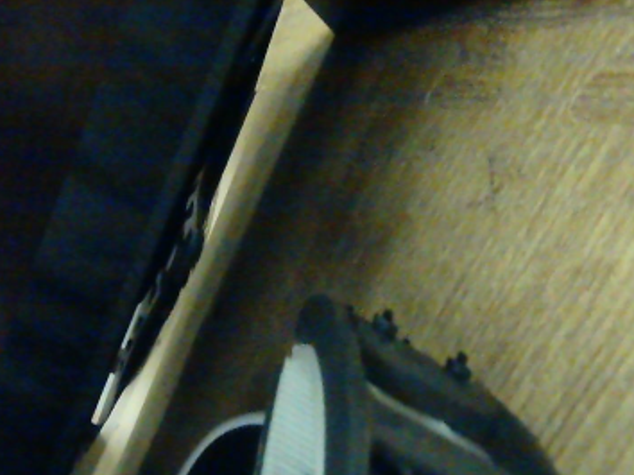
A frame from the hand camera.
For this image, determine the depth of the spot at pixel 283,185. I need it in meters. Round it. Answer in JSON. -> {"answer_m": 0.24}
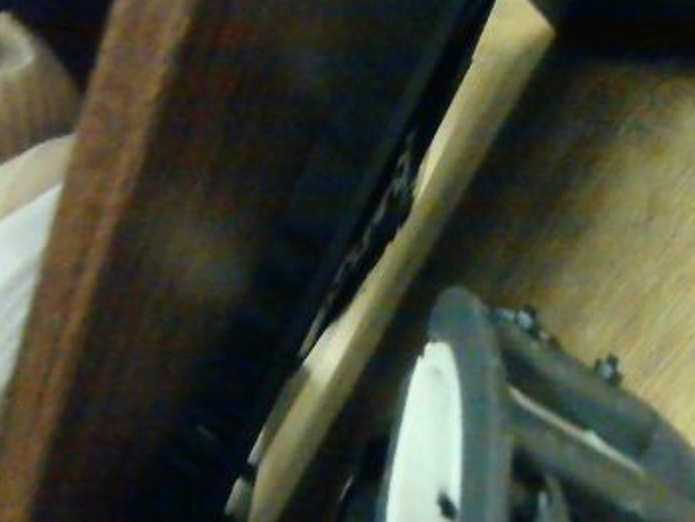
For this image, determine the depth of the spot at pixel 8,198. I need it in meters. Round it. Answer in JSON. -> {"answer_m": 0.13}
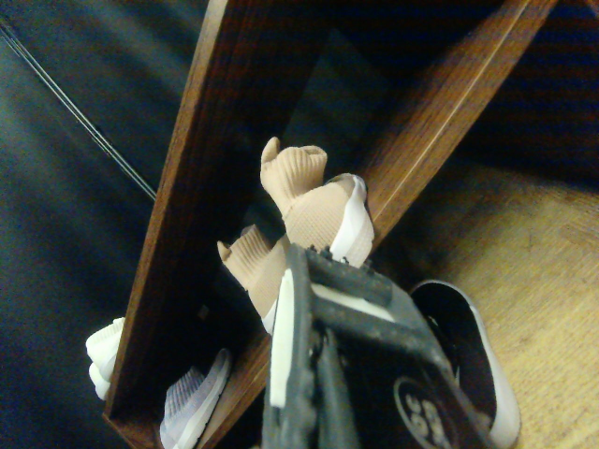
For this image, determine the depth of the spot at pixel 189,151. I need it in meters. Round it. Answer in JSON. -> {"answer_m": 0.20}
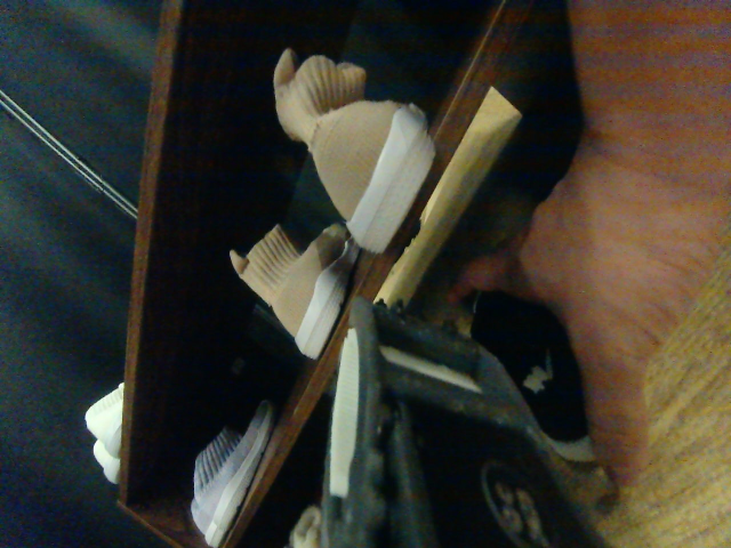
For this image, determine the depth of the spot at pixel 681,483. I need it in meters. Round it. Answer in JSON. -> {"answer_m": 0.12}
